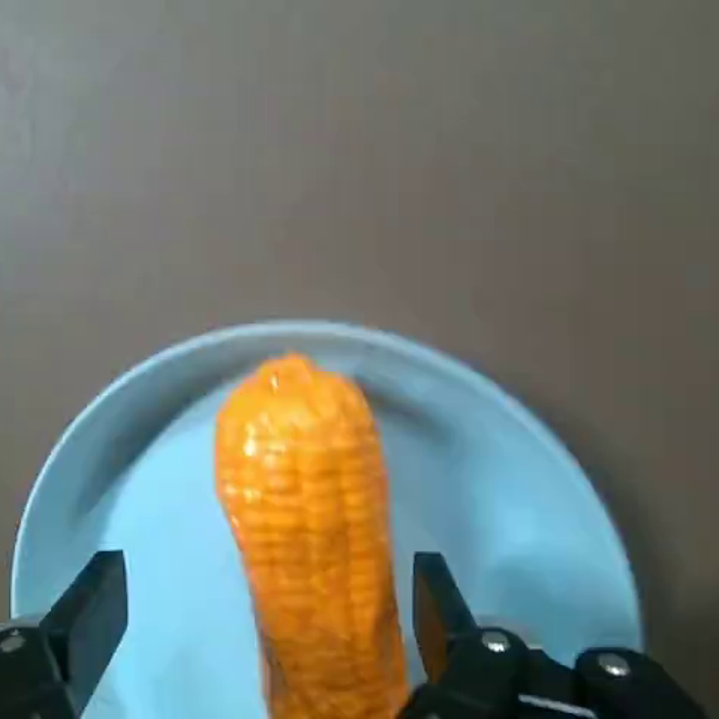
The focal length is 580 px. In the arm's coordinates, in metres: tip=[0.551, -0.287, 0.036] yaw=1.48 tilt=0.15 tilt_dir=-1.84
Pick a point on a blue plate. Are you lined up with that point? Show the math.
Blue plate: pixel (487, 490)
Where the gripper would land: (272, 565)
Offset right in the image ≈ 0.059 m
Offset up in the image ≈ 0.015 m
Image right, in the arm's axes = (cos(yaw), sin(yaw)) = (cos(1.48), sin(1.48)) = (0.091, 0.996)
Image up, in the arm's axes = (-sin(yaw), cos(yaw)) = (-0.996, 0.091)
Move = offset right * image right + offset up * image up = 0.059 * (0.091, 0.996) + 0.015 * (-0.996, 0.091) = (-0.010, 0.060) m
New position = tip + move = (0.551, -0.287) + (-0.010, 0.060) = (0.541, -0.227) m
Length of the move = sqrt((-0.010)^2 + 0.060^2) = 0.061 m
Lined up (within 0.02 m)? 0.061 >= 0.02, so no
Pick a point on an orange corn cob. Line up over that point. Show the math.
Orange corn cob: pixel (300, 471)
Where the gripper would land: (272, 565)
Offset right in the image ≈ 0.010 m
Offset up in the image ≈ 0.032 m
Image right, in the arm's axes = (cos(yaw), sin(yaw)) = (cos(1.48), sin(1.48)) = (0.091, 0.996)
Image up, in the arm's axes = (-sin(yaw), cos(yaw)) = (-0.996, 0.091)
Move = offset right * image right + offset up * image up = 0.010 * (0.091, 0.996) + 0.032 * (-0.996, 0.091) = (-0.031, 0.013) m
New position = tip + move = (0.551, -0.287) + (-0.031, 0.013) = (0.520, -0.274) m
Length of the move = sqrt((-0.031)^2 + 0.013^2) = 0.034 m
Lined up already (within 0.02 m)? 0.034 >= 0.02, so no
